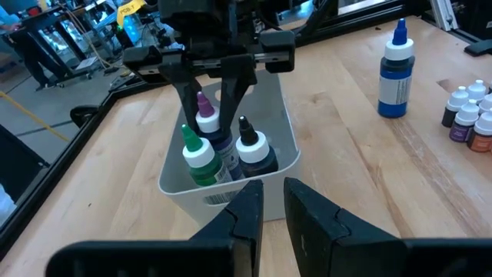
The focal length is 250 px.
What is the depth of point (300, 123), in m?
0.366
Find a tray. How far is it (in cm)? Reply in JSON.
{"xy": [173, 183], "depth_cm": 25.4}
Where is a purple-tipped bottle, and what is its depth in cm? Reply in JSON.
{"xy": [205, 121], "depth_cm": 24.6}
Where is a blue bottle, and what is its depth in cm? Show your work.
Position in the image: (394, 71)
Edge pixels: (388, 117), (404, 19)
Size in the image = √((404 - 388)² + (117 - 19)²) = 99 px
Actual size ≈ 11.6 cm
Distance from the camera = focal length · actual size / size in the image = 250 · 11.6 / 99 = 29.3 cm
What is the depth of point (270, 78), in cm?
34.8
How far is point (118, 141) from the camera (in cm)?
47.8
